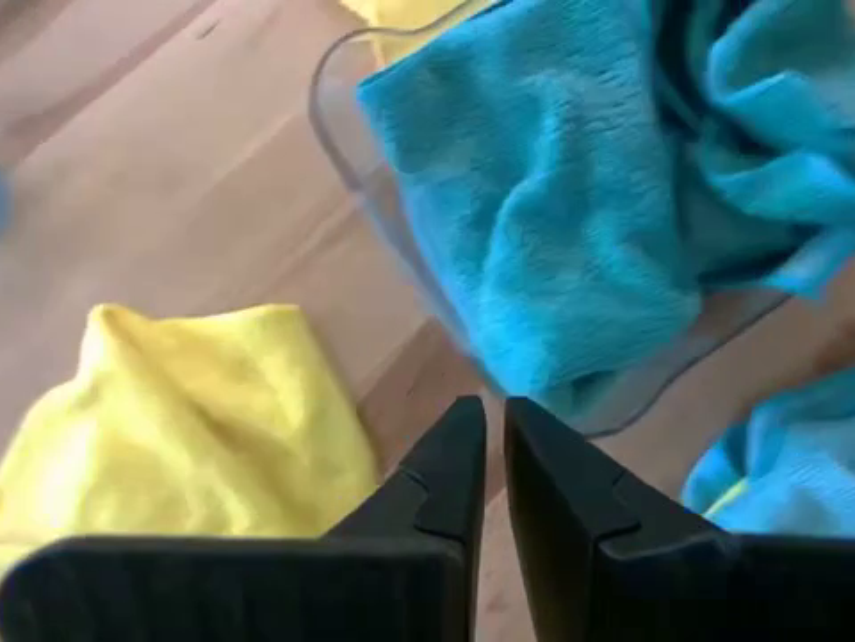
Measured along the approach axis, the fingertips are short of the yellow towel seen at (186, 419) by 14.0 centimetres.
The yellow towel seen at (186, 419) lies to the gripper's left.
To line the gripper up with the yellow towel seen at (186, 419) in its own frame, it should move 13.2 centimetres to the left and 7.7 centimetres down.
